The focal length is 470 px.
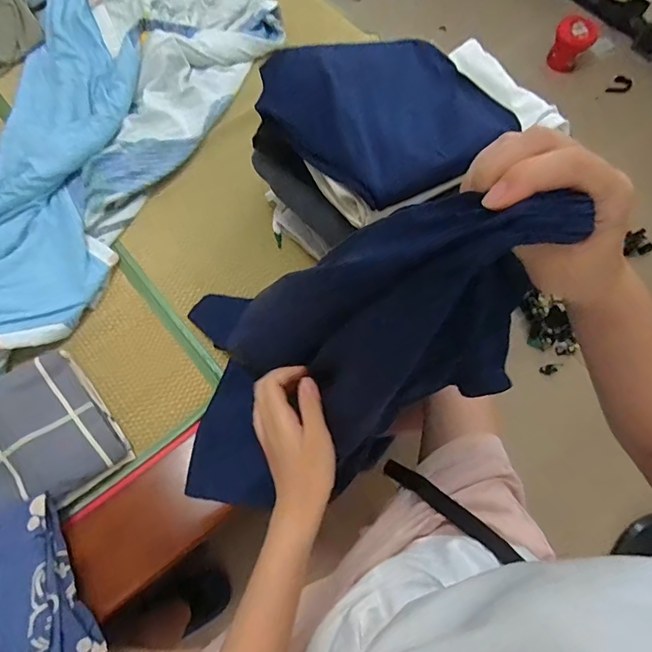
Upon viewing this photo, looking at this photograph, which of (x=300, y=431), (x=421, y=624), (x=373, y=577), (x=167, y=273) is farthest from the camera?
(x=167, y=273)

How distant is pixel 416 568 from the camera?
0.468 metres

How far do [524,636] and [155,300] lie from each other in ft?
2.242

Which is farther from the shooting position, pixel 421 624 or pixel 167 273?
pixel 167 273

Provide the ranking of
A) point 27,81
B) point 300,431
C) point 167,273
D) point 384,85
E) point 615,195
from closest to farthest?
point 615,195, point 300,431, point 384,85, point 167,273, point 27,81

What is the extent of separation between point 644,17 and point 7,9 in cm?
181.4

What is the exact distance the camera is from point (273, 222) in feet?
2.702

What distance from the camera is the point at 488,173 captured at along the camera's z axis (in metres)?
0.219

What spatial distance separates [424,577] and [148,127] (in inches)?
33.39

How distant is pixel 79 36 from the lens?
0.962m

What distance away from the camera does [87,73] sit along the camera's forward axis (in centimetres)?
93.1

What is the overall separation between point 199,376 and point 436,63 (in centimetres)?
57.0

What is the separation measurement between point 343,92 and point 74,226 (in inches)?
19.82

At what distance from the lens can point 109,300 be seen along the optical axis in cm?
76.6

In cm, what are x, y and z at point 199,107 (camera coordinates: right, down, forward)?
(-24.0, -41.4, 88.3)

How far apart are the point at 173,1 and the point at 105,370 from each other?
0.829 meters

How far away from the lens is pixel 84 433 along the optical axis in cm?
63.9

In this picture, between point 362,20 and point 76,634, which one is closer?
point 76,634

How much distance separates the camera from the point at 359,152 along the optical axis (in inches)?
21.82

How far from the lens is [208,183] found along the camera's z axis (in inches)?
33.09

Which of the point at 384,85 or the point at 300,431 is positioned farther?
the point at 384,85

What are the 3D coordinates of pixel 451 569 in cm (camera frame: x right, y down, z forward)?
(12.2, 23.8, 45.6)

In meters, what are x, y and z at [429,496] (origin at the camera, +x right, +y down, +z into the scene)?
(0.130, 0.215, 0.587)
